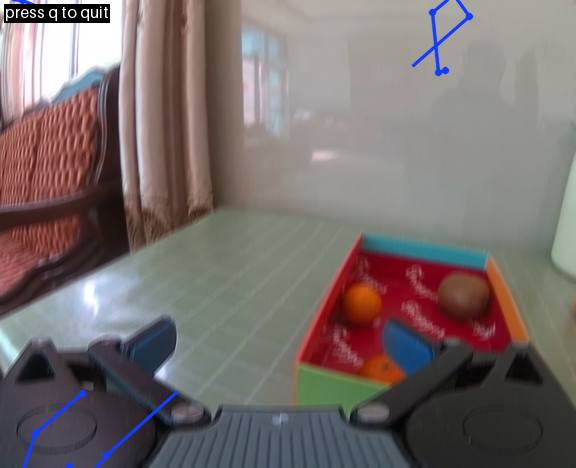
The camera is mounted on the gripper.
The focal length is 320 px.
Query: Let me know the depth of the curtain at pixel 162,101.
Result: 23.3 in
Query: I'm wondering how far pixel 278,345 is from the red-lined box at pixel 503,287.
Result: 8.9 in
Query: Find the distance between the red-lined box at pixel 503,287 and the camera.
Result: 10.0 in
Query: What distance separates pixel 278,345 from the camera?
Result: 10.6 in
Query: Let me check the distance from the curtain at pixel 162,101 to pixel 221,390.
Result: 23.3 in
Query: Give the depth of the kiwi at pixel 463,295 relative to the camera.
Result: 11.1 in
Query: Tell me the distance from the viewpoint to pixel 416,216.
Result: 22.3 in
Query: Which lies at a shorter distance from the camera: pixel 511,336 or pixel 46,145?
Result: pixel 511,336
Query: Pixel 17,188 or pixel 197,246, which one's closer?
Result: pixel 197,246
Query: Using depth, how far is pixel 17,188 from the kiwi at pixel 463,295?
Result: 57.2 in
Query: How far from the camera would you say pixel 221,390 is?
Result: 8.5 in
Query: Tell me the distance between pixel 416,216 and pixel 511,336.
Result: 15.1 in
